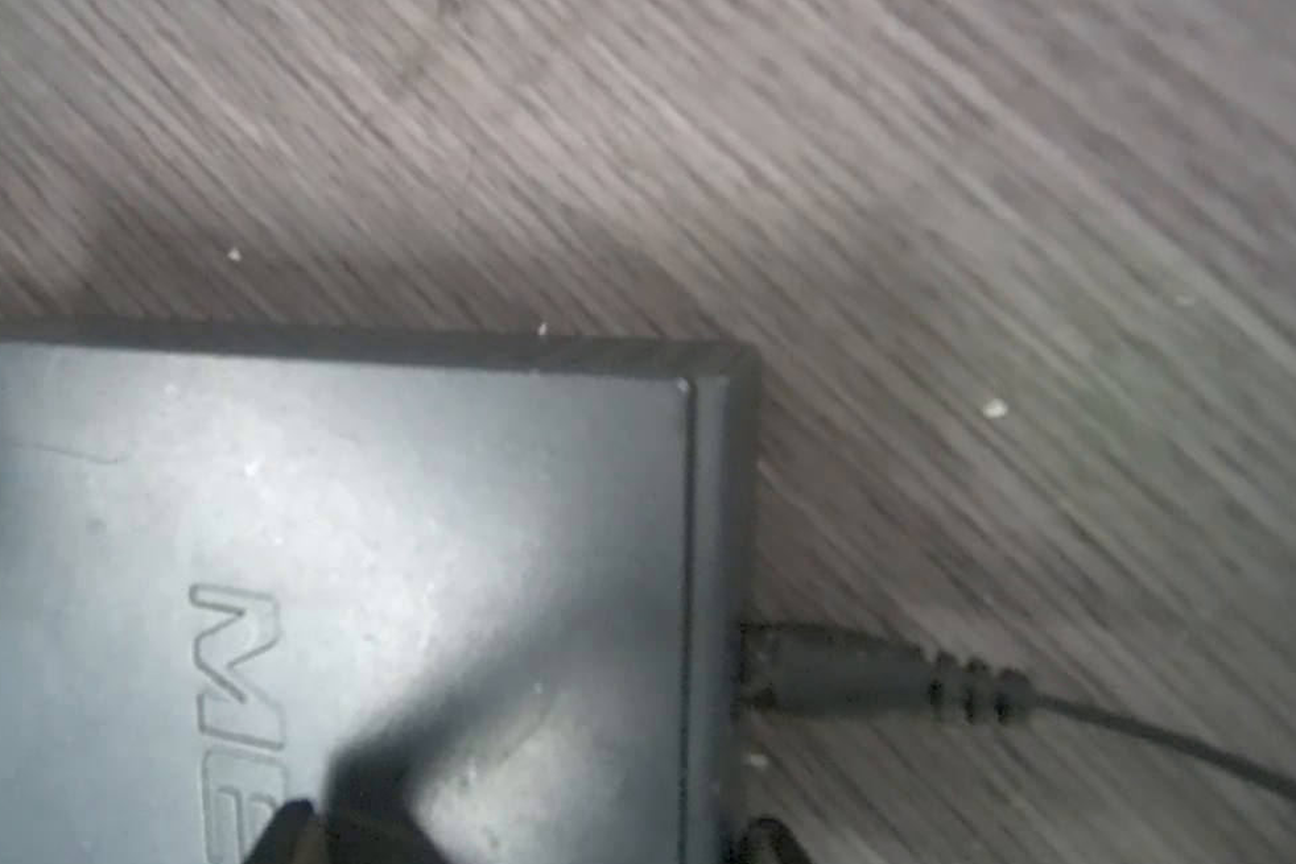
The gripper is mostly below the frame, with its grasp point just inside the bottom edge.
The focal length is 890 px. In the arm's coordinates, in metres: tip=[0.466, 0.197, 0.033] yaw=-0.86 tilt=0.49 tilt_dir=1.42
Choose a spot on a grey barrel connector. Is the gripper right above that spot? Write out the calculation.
Grey barrel connector: at (855, 687)
Going straight down, the gripper lands at: (550, 859)
Error right in the picture ≈ 0.030 m
Error up in the picture ≈ 0.019 m
Picture right, in the arm's axes = (cos(yaw), sin(yaw)) = (cos(-0.86), sin(-0.86)) = (0.652, -0.758)
Picture up, in the arm's axes = (-sin(yaw), cos(yaw)) = (0.758, 0.652)
Move = error right * picture right + error up * picture up = 0.030 * (0.652, -0.758) + 0.019 * (0.758, 0.652) = (0.034, -0.010) m
Target = tip + move = (0.466, 0.197) + (0.034, -0.010) = (0.500, 0.187) m
Length of the move = sqrt(0.034^2 + (-0.010)^2) = 0.035 m
Lined up (within 0.02 m)? 0.035 >= 0.02, so no
